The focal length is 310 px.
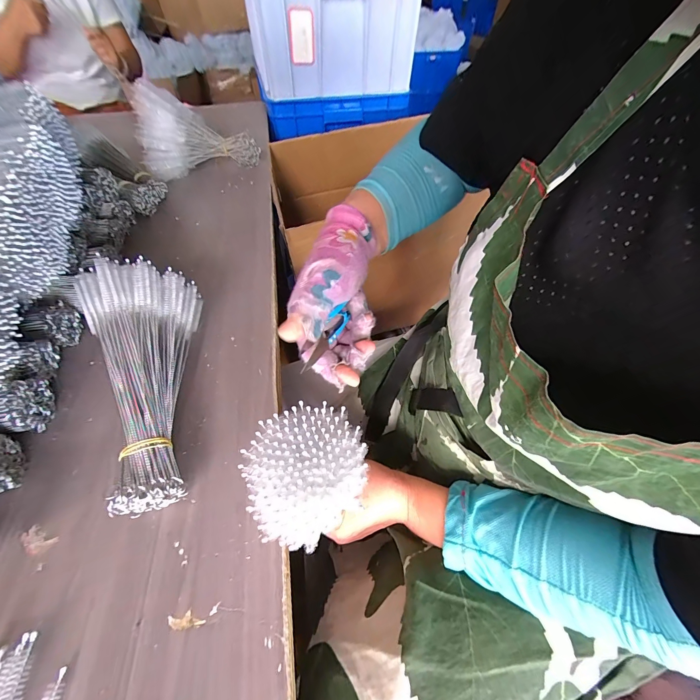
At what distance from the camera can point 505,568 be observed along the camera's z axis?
24.5 cm

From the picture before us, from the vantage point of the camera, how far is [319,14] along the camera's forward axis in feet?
2.198

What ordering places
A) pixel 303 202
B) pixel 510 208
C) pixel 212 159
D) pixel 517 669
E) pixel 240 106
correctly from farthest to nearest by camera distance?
pixel 240 106
pixel 303 202
pixel 212 159
pixel 517 669
pixel 510 208

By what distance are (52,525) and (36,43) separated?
1574 millimetres

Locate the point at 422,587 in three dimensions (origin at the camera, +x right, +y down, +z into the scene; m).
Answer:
(0.058, 0.191, 0.253)

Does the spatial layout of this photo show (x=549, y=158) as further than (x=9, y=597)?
No

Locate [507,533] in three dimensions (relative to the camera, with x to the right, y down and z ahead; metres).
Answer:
(0.127, 0.148, 0.253)

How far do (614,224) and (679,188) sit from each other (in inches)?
1.10

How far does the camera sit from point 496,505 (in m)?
0.271

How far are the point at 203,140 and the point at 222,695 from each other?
80.5 centimetres

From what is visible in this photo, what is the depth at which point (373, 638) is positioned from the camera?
23.6cm

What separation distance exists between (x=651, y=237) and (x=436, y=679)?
0.299 metres

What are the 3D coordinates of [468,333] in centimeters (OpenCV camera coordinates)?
(8.8, -1.2, 23.2)

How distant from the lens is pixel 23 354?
0.305m

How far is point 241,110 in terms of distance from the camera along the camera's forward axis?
98.5 cm

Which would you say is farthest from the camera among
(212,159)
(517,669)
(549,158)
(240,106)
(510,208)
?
(240,106)

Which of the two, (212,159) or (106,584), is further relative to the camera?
(212,159)

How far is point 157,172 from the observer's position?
0.610 m

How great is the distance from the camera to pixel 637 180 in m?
0.149

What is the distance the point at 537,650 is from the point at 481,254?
293 mm

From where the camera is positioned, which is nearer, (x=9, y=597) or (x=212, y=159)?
(x=9, y=597)

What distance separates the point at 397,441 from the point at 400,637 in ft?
0.674

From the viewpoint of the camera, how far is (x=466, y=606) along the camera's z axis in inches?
9.68
